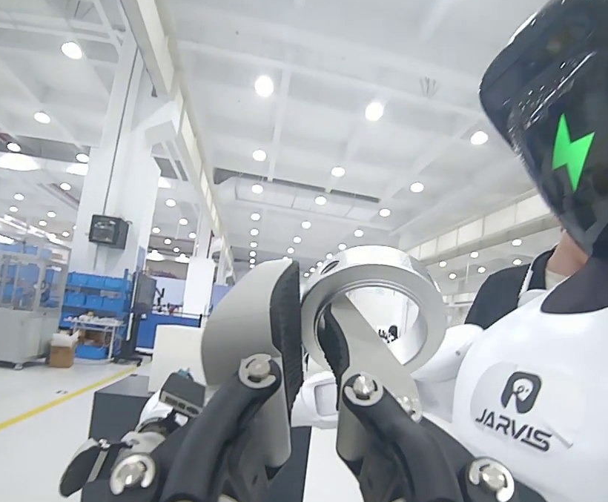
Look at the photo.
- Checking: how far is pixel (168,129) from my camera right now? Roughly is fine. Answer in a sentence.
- In this image, the depth of pixel (168,129) is roughly 556 cm.
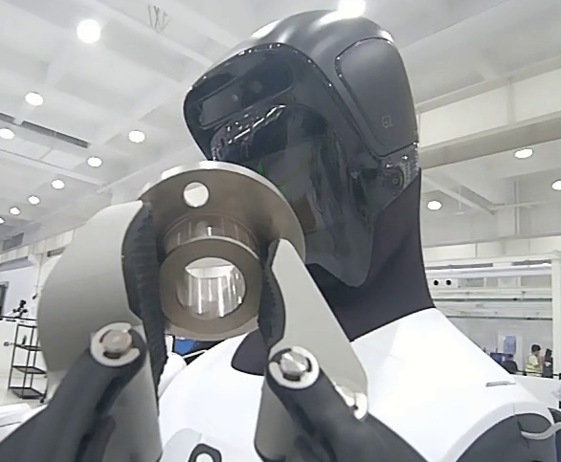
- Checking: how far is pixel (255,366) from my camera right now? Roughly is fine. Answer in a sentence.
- In this image, the depth of pixel (255,366) is roughly 35 cm.
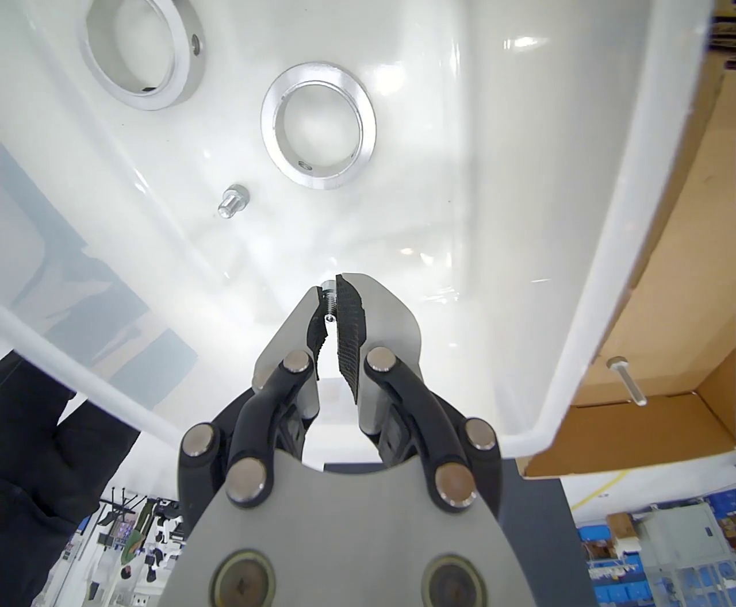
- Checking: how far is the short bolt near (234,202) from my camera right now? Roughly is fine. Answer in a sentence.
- In this image, the depth of the short bolt near (234,202) is roughly 14 cm.
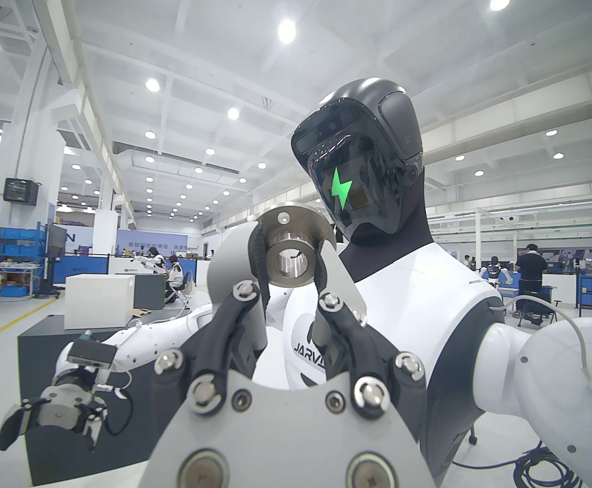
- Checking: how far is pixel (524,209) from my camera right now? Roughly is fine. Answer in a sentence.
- In this image, the depth of pixel (524,209) is roughly 594 cm.
